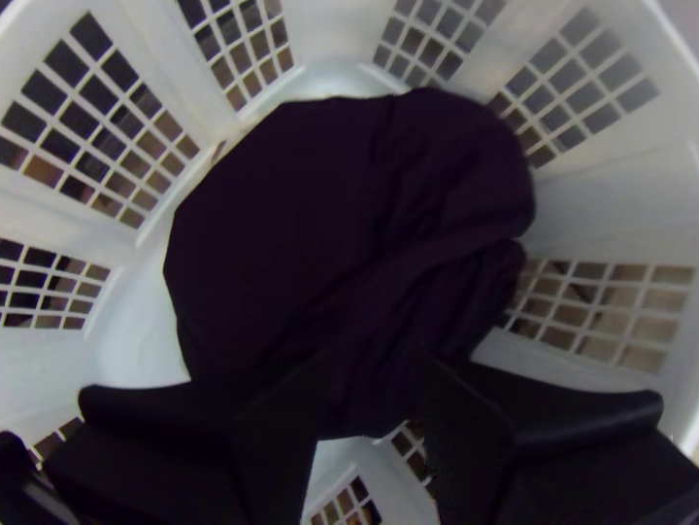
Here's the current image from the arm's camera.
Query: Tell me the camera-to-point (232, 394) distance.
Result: 53 mm
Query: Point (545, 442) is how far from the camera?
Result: 37 mm
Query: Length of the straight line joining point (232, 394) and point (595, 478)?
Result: 61 mm
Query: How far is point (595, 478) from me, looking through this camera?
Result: 31 mm
